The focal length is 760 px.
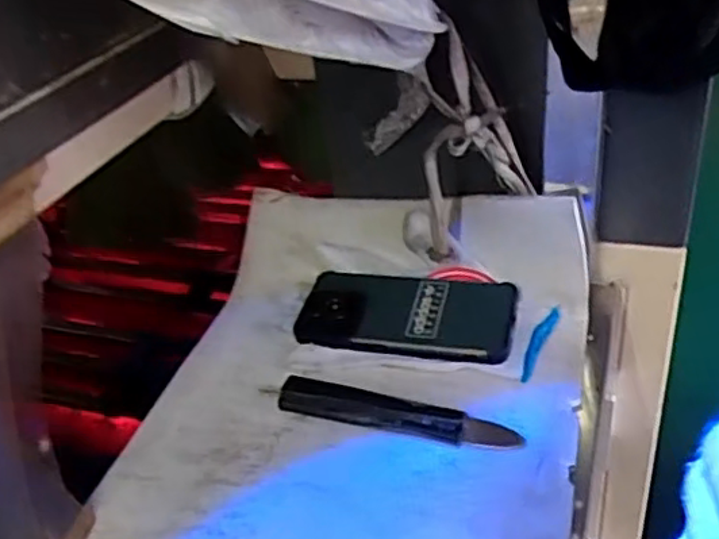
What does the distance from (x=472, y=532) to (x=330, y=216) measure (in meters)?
0.318

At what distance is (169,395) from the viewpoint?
565 mm

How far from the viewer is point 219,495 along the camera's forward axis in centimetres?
48.5

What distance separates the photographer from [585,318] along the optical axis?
590 millimetres

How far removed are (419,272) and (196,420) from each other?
215 millimetres

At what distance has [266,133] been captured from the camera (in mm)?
630

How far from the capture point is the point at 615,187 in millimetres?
607

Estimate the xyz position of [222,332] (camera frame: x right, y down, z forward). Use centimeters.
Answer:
(-11.2, 5.2, 62.5)

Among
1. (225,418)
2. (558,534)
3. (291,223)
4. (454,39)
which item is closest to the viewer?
(558,534)

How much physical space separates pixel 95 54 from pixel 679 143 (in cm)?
42.4

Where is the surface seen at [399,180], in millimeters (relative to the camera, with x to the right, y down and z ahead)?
(34, -76, 650)

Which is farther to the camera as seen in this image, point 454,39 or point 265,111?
point 265,111

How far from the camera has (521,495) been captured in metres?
0.463

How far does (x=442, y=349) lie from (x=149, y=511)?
0.230 meters

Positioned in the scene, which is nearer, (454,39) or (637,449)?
(454,39)

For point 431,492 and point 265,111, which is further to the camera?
point 265,111

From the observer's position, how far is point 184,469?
0.503 m

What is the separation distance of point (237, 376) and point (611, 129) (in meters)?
0.339

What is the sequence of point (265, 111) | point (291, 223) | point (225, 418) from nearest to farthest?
1. point (225, 418)
2. point (265, 111)
3. point (291, 223)

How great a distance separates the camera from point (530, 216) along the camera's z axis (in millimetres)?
595

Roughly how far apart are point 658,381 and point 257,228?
389 mm

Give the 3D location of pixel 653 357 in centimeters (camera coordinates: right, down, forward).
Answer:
(26.3, 7.9, 68.5)

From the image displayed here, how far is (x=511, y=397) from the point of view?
0.536 meters
